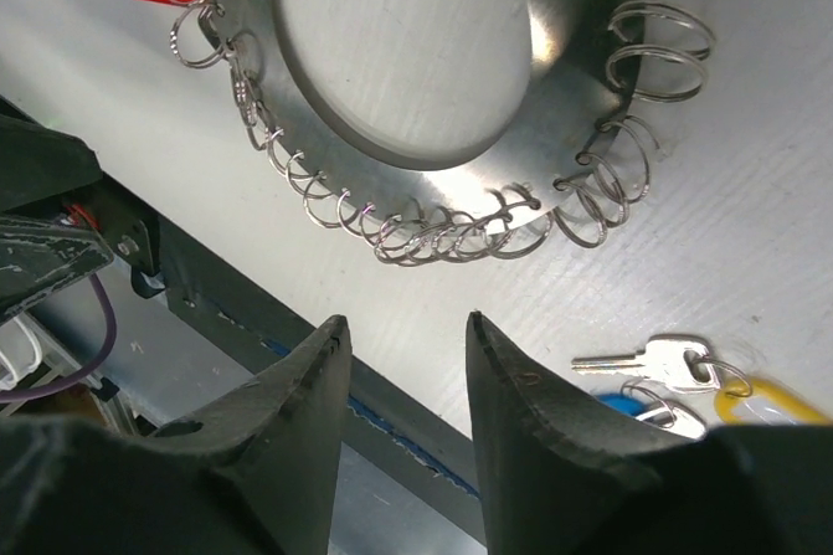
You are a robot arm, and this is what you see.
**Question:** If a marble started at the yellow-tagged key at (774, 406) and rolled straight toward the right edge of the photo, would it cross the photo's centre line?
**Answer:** no

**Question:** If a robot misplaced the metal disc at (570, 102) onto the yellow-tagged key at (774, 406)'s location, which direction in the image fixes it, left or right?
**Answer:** left

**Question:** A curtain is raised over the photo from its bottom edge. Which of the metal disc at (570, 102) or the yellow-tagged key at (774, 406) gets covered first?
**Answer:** the yellow-tagged key

